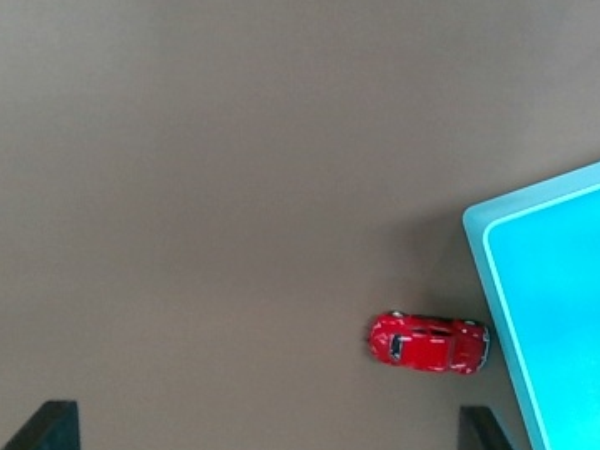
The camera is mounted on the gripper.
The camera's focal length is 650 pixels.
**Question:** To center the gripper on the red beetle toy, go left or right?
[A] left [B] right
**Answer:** [B] right

